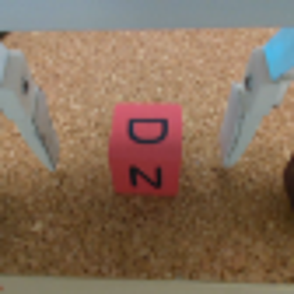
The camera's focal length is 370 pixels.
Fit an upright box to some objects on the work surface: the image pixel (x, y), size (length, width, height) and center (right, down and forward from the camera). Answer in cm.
1. red letter block: [145, 141], [3.5, 3.4, 3.6], [0.0, 0.3, 19.2] cm

